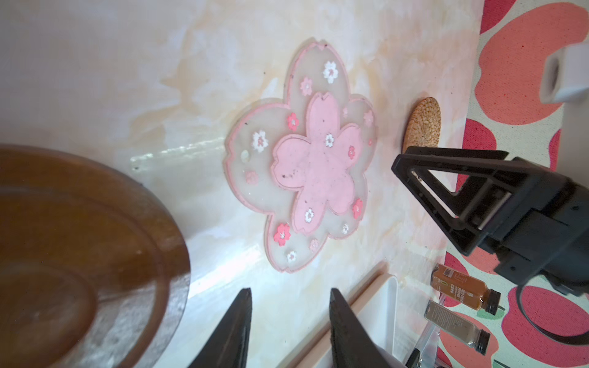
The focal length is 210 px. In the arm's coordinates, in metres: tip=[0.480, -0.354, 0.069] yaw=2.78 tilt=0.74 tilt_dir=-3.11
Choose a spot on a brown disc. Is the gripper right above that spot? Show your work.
Brown disc: pixel (79, 254)
Going straight down, the gripper lands at: (243, 253)
Gap right in the image ≈ -0.069 m
Gap up in the image ≈ 0.028 m
Image right, in the arm's axes = (cos(yaw), sin(yaw)) = (cos(2.78), sin(2.78)) = (-0.935, 0.354)
Image up, in the arm's axes = (-sin(yaw), cos(yaw)) = (-0.354, -0.935)
Move = gap right × image right + gap up × image up = -0.069 × (-0.935, 0.354) + 0.028 × (-0.354, -0.935) = (0.055, -0.051) m
Target = tip + move = (0.480, -0.354) + (0.055, -0.051) = (0.535, -0.405) m
Distance to move = √(0.055² + (-0.051)²) = 0.075 m
Lined up (within 0.02 m)? 0.075 ≥ 0.02, so no
